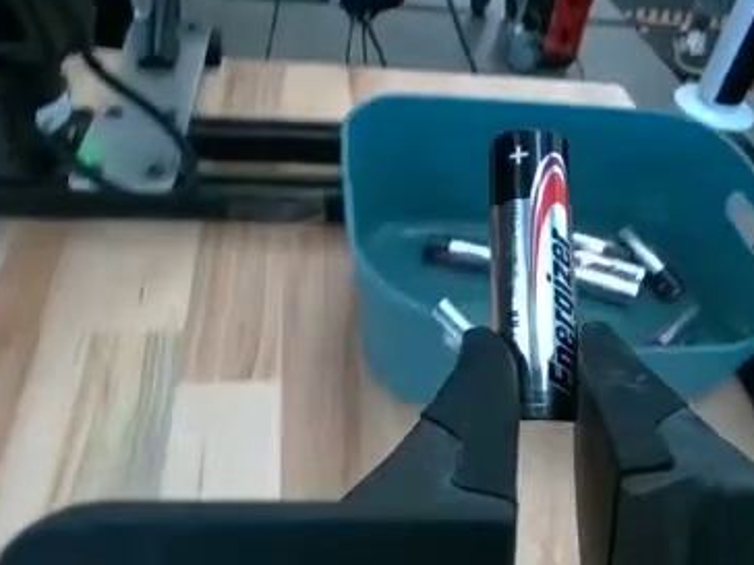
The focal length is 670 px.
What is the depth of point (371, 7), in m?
1.135
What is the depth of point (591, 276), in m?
0.354
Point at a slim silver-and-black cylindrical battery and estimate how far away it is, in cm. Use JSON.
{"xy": [531, 193], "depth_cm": 11.3}
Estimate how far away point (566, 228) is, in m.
0.113
